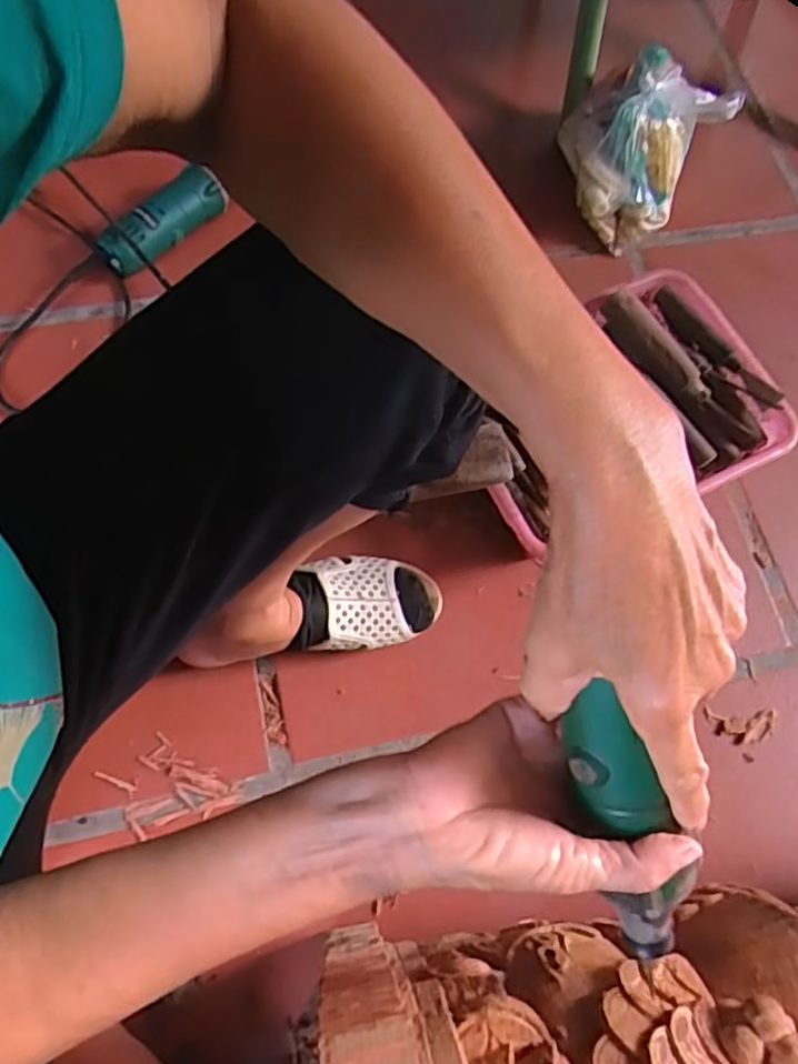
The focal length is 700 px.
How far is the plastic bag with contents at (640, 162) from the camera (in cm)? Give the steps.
Edge pixels: (682, 68), (585, 219)
Real size ≈ 21.5 cm
Size in pixels = sqrt((682 - 585)^2 + (219 - 68)^2) = 179 px
Depth = focal length * real size / size in pixels = 700 * 21.5 / 179 = 84.1 cm
